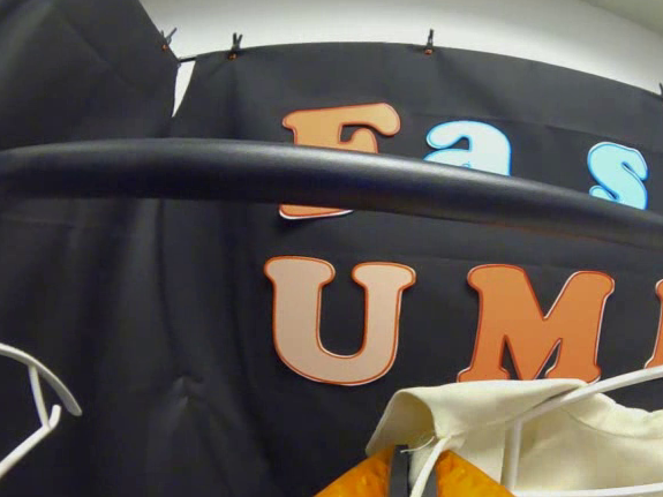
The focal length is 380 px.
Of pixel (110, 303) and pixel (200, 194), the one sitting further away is pixel (110, 303).
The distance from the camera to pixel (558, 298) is 0.66 m.
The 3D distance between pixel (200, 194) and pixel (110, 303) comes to 0.70 m.
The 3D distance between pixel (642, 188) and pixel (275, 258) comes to 0.90 m.
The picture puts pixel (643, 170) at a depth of 0.65 m.
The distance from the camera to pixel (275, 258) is 0.81 m.
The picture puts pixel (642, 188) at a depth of 0.65 m.
